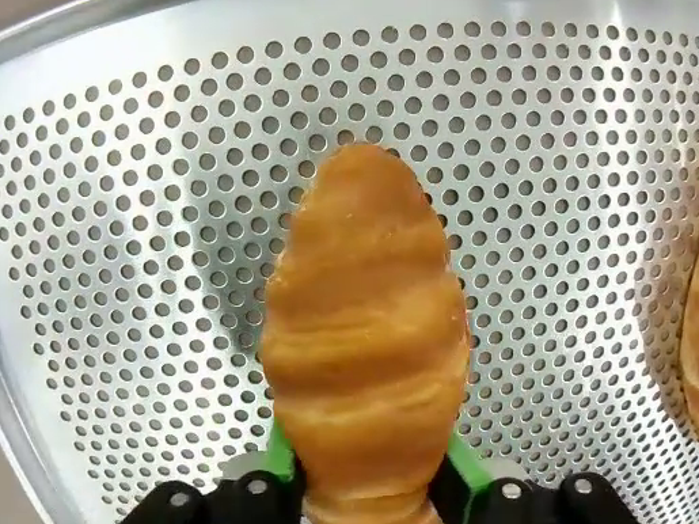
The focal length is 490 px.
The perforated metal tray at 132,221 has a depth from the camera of 139 mm.
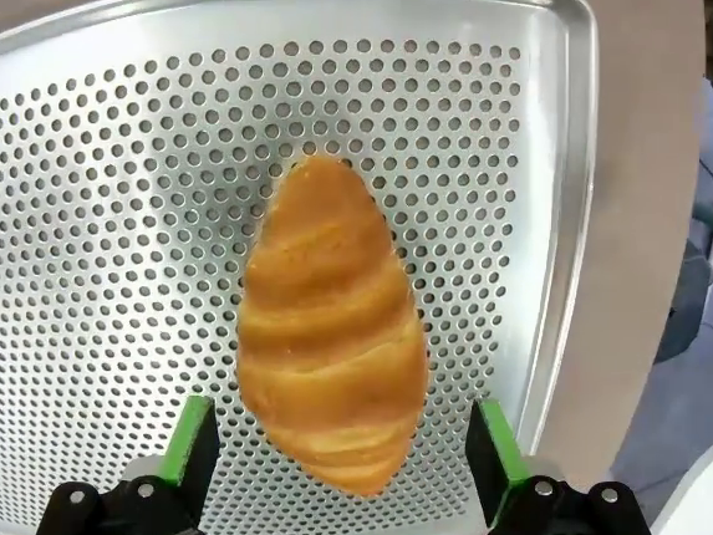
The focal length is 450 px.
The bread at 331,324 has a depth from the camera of 136 mm.
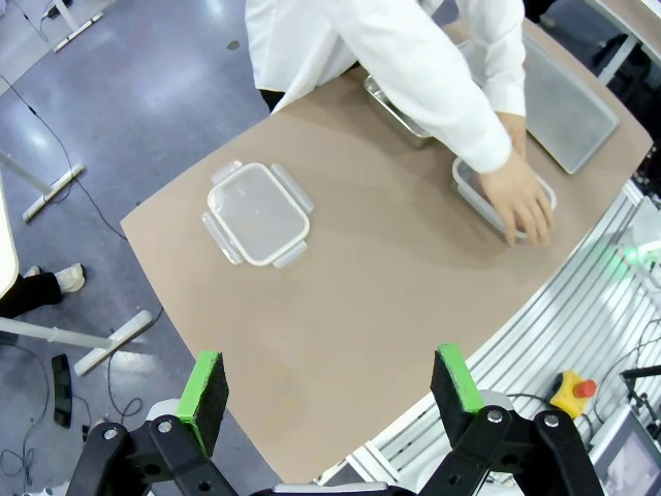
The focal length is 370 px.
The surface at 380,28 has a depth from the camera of 409 mm.
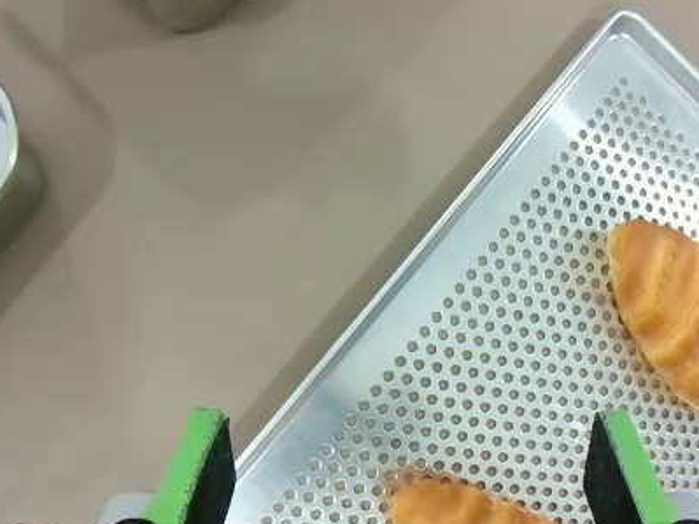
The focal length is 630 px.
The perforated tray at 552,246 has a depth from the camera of 278 mm.
